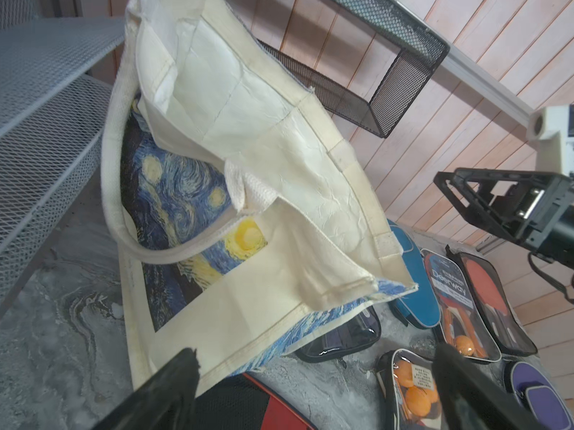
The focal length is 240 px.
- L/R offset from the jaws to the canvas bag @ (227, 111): 113 mm left
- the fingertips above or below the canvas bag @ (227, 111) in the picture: below
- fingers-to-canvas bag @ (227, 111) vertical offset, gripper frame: 65 mm up
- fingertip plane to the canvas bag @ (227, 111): 272 mm
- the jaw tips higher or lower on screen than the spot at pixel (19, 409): higher
